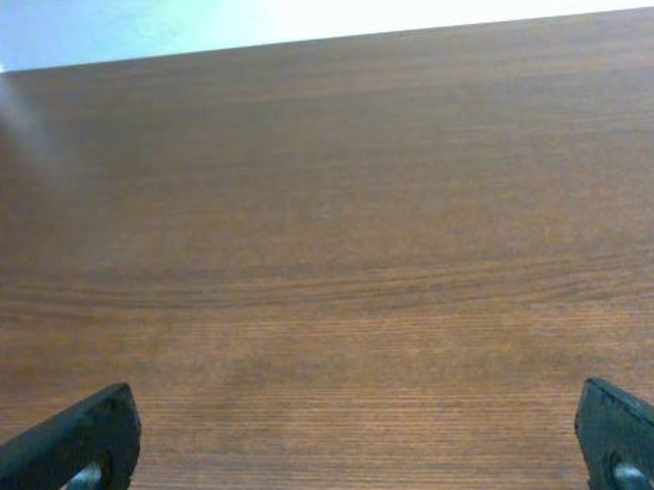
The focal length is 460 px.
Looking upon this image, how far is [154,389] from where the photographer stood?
261mm

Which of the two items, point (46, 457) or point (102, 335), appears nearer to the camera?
point (46, 457)

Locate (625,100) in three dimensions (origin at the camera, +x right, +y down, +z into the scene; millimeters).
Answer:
(266, -129, 383)

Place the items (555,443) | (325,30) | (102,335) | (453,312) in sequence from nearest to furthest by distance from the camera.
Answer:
(555,443) → (453,312) → (102,335) → (325,30)

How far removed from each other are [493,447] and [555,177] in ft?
0.69

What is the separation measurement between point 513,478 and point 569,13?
54.5cm

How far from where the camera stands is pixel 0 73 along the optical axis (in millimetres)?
648

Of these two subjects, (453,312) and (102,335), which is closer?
(453,312)

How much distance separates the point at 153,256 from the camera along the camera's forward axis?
33.9 cm

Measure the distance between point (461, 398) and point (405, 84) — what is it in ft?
1.10

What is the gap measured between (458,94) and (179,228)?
284mm

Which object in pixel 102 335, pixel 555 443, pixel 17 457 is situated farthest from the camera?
pixel 102 335

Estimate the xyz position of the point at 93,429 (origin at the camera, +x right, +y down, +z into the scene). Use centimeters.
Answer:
(-4.1, 3.2, 8.3)

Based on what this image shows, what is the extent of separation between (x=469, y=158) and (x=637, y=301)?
0.542 feet

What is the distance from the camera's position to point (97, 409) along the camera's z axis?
8.5cm

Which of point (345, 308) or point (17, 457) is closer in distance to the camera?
point (17, 457)

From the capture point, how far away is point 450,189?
0.34 meters

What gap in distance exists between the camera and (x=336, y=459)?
8.54 inches

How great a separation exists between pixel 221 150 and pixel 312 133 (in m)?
0.09

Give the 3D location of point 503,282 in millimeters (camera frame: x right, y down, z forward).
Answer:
(108, 23, 271)

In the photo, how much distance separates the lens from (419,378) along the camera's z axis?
238 millimetres

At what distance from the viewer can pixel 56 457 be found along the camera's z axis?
74 mm

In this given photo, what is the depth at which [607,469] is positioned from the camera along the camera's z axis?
0.08 m
